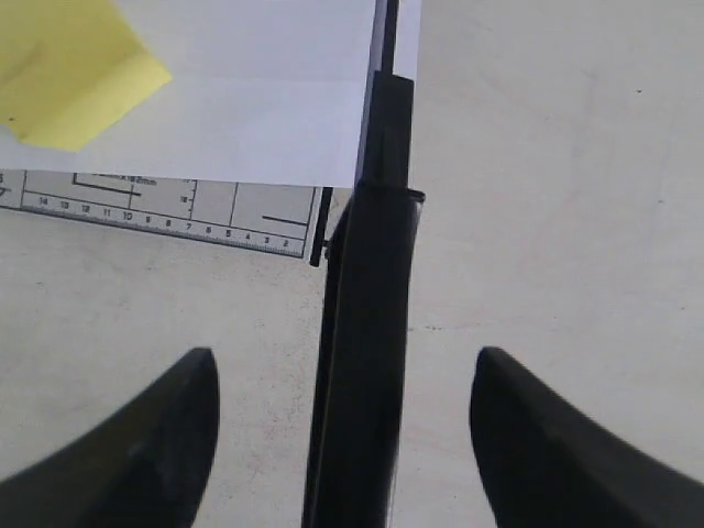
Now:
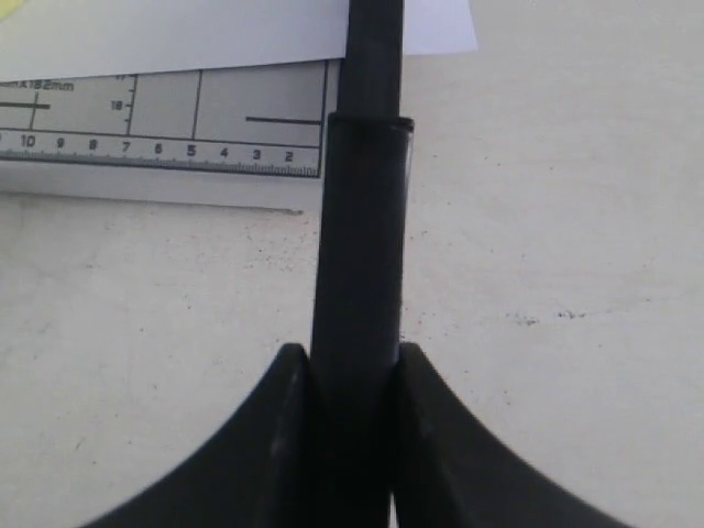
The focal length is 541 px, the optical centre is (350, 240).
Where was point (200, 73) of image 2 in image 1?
[237, 184]
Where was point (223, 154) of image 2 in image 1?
[247, 238]
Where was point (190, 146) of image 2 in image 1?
[228, 231]
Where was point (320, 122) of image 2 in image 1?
[307, 224]
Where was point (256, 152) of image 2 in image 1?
[267, 238]
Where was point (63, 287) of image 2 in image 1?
[132, 279]
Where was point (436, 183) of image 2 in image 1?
hidden
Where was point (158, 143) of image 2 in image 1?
[208, 226]
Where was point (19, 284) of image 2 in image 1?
[104, 274]
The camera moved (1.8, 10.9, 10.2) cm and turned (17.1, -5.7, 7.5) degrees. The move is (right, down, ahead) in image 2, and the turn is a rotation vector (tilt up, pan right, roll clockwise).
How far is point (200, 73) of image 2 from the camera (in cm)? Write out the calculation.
In image 1: (237, 184)
Lens distortion: small
With the camera's turn undone = (237, 184) rotated by (-17.1, 5.7, -7.5) degrees = (295, 358)
Shift in y = 358 - 73 = 285 px
Pixels from centre = 358 - 240 = 118 px
Depth = (focal length × move down - pixels from centre × move ahead) / shift = (541 × 10.9 - 118 × 10.2) / 285 = (5896.9 - 1203.6) / 285 = 4693.3 / 285 = 16.5 cm
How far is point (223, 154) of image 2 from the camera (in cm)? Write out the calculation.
In image 1: (247, 238)
Lens distortion: small
With the camera's turn undone = (247, 238) rotated by (-17.1, 5.7, -7.5) degrees = (310, 413)
Shift in y = 413 - 154 = 259 px
Pixels from centre = 413 - 240 = 173 px
Depth = (focal length × move down - pixels from centre × move ahead) / shift = (541 × 10.9 - 173 × 10.2) / 259 = (5896.9 - 1764.6) / 259 = 4132.3 / 259 = 16.0 cm
